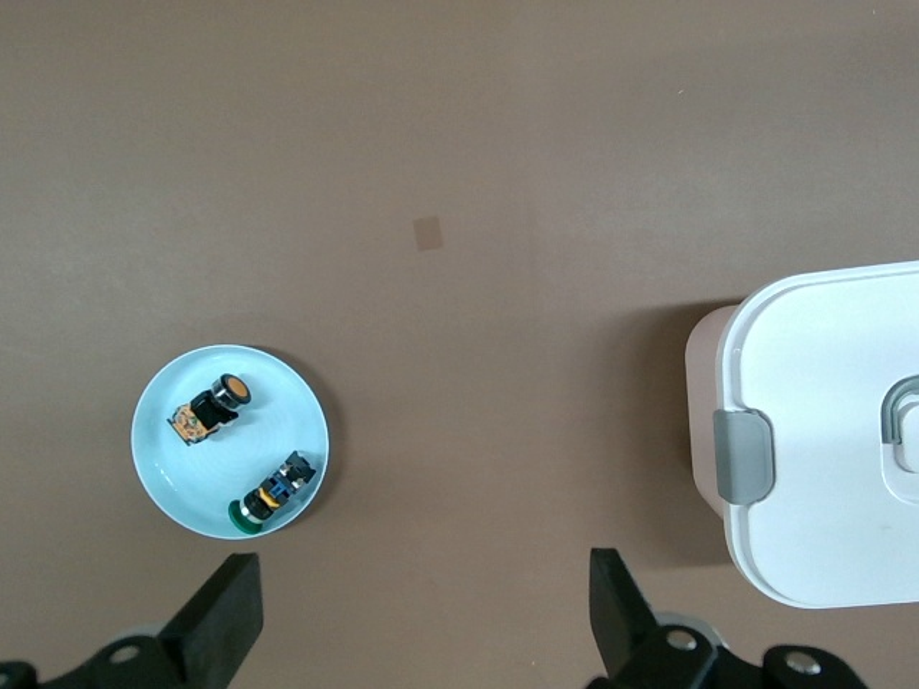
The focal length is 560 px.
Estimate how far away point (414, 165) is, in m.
0.512
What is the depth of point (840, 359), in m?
0.369
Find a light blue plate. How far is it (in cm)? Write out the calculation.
Pixel: (193, 481)
Edge pixels: (132, 442), (328, 442)
Span in pixels = 328 - 132 = 196 px
Real span ≈ 18.6 cm
Depth = focal length * real span / span in pixels = 560 * 18.6 / 196 = 53.1 cm
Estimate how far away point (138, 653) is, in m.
0.103
